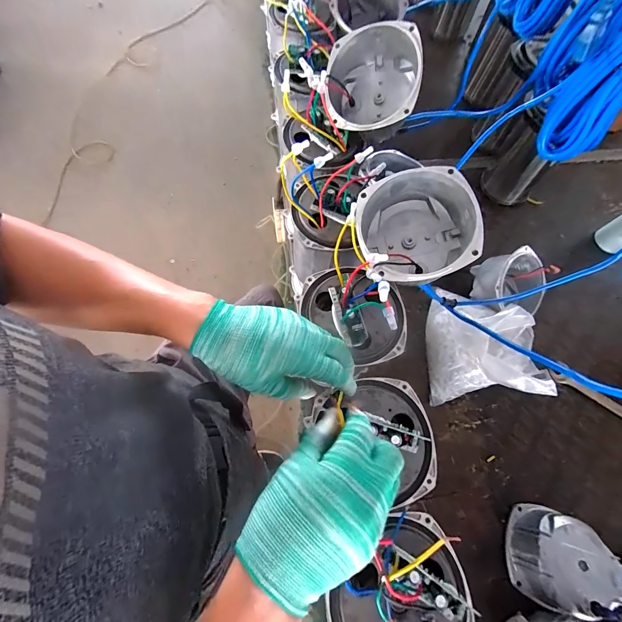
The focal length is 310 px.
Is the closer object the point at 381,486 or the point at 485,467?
the point at 381,486

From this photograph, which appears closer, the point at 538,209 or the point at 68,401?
the point at 68,401

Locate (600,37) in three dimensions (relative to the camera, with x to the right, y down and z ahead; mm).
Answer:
(325, -306, 351)

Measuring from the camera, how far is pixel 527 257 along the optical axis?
0.621 meters

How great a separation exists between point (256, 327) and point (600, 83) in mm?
497

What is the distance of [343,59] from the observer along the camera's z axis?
0.461 m

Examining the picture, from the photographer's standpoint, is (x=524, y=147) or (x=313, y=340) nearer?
(x=313, y=340)

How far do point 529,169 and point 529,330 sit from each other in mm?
394

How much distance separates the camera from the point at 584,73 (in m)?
0.384

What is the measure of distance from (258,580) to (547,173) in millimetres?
1037

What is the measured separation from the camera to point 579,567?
441 mm

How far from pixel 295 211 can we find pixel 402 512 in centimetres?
38.8

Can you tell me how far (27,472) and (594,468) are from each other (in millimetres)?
798

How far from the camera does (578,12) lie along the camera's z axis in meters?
0.398

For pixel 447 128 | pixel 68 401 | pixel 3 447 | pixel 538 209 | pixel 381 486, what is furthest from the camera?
pixel 447 128

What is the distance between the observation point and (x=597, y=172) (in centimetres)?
83.2

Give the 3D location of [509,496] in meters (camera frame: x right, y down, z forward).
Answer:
(0.342, 0.321, 0.541)

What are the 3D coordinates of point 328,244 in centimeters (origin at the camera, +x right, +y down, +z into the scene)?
(2.4, -9.1, 43.0)

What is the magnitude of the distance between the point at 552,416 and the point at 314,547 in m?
0.600

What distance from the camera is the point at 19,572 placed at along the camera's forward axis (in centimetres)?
15.2

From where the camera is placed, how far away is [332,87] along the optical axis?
0.469 meters

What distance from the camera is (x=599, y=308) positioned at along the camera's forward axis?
686 millimetres

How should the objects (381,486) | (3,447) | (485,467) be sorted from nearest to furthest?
1. (3,447)
2. (381,486)
3. (485,467)
